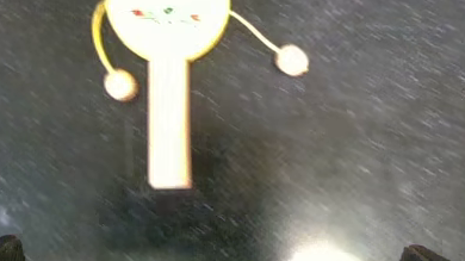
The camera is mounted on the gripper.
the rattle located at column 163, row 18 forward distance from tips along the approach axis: 91 mm
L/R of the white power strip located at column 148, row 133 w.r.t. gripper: not in this picture
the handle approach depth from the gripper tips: 66 mm
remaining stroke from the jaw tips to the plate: not found
